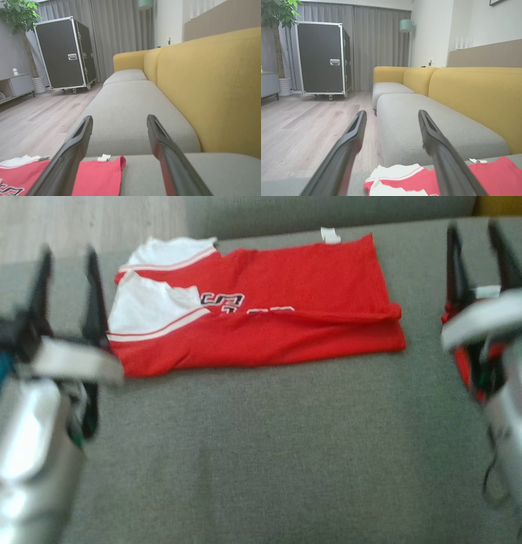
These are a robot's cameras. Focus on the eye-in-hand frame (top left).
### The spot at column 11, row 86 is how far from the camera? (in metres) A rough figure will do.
Roughly 2.09 m

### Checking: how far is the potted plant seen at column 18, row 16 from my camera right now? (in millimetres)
Roughly 2368 mm

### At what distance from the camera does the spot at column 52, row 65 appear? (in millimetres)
Roughly 2391 mm

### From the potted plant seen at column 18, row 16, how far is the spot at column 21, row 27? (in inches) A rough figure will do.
Roughly 10 in

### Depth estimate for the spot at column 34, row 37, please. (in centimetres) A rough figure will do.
Roughly 314 cm

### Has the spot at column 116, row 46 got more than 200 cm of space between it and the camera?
Yep

